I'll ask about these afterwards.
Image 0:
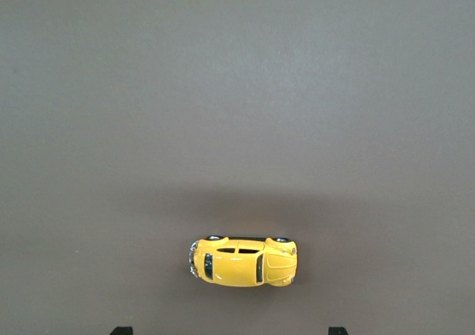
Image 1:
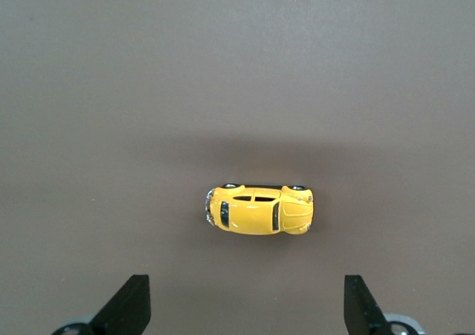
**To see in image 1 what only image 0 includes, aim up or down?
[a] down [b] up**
b

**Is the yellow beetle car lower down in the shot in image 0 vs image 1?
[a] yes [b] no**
a

